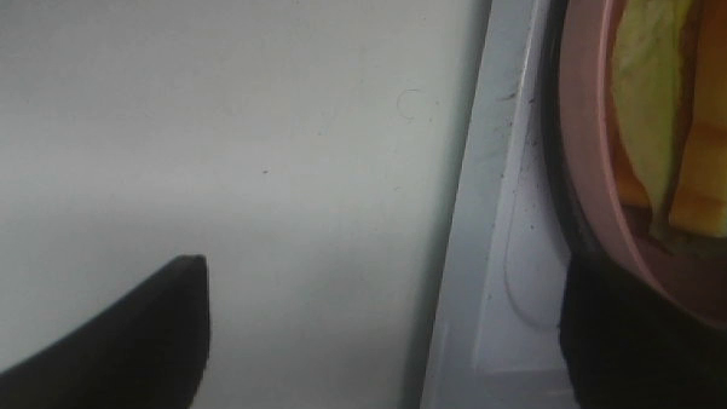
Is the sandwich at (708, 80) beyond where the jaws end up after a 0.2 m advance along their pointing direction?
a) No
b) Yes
a) No
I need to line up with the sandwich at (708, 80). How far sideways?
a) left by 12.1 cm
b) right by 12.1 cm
b) right by 12.1 cm
